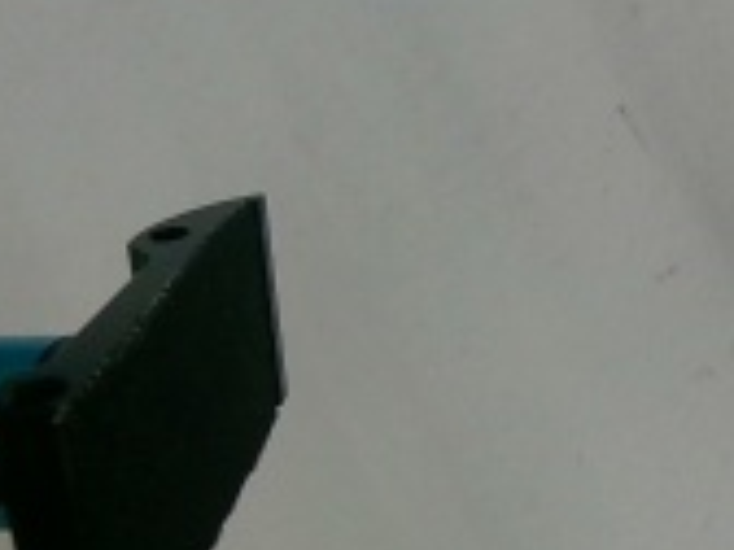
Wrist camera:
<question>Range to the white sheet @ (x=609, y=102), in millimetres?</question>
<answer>245 mm</answer>
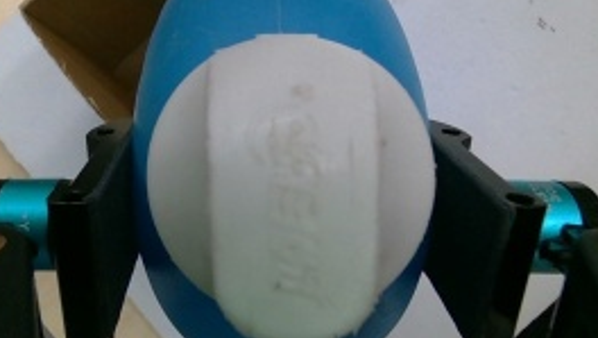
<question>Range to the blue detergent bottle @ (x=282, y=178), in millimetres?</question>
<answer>61 mm</answer>
